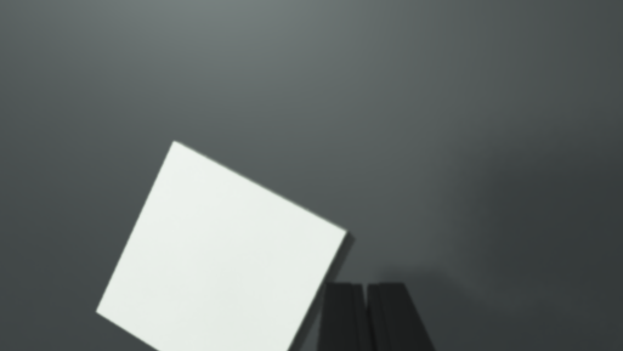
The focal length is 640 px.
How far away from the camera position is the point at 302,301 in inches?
7.40

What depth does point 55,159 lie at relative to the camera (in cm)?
21.4

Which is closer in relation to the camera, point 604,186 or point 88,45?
point 604,186

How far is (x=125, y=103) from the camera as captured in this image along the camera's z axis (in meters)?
0.208

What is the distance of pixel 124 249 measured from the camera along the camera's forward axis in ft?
0.680

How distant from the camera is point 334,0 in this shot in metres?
0.191

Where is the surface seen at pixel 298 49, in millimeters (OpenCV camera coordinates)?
(-4, -38, 194)

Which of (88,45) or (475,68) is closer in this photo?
(475,68)

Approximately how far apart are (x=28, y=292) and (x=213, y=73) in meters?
0.097

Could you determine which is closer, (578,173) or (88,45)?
(578,173)

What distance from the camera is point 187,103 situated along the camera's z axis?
7.96 inches

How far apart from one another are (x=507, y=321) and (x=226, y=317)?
0.267 ft

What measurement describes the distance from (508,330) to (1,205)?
16.8cm

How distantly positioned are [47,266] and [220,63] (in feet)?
0.293

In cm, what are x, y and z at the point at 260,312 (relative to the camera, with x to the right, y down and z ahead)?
(-1.5, 4.1, 19.1)

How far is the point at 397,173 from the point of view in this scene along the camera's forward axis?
0.186m

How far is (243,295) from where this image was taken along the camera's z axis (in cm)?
19.2
